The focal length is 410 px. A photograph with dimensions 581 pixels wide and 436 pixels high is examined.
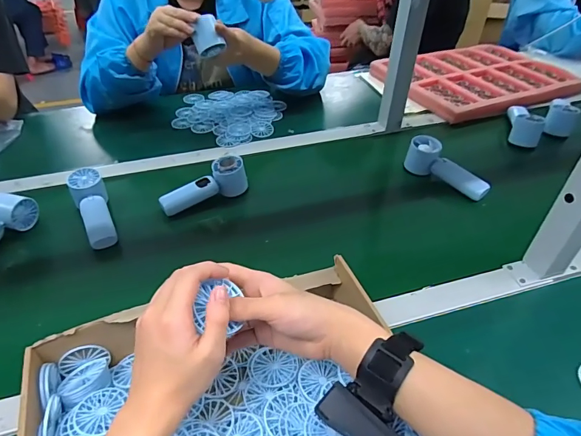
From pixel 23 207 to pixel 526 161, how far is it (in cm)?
91.7

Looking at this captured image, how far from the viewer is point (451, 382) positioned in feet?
1.060

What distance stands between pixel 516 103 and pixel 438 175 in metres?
0.353

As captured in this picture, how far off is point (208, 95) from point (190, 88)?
72mm

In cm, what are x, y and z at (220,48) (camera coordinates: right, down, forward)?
(-13.0, -31.1, 73.7)

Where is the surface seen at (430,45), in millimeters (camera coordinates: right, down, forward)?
(420, -518, 1244)

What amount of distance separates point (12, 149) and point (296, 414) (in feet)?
2.628

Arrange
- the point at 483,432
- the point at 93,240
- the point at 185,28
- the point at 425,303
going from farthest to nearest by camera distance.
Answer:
the point at 185,28 → the point at 93,240 → the point at 425,303 → the point at 483,432

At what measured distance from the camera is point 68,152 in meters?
1.078

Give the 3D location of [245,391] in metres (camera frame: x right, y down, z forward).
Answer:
(-0.048, 0.184, 0.429)

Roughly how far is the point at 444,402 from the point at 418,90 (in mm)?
795

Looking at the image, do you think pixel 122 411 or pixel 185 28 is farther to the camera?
pixel 185 28

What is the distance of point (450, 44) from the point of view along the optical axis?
1301 millimetres

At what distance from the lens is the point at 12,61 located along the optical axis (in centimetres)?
90.8

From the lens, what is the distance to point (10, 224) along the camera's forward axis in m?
0.608

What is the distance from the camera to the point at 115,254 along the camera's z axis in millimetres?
618

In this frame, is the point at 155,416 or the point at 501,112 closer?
the point at 155,416

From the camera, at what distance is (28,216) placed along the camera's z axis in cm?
62.7

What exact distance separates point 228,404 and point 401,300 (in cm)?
25.9

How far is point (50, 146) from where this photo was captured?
3.417 feet

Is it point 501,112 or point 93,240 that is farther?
point 501,112

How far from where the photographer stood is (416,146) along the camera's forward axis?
751 mm

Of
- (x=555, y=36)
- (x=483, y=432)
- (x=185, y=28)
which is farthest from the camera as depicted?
(x=555, y=36)
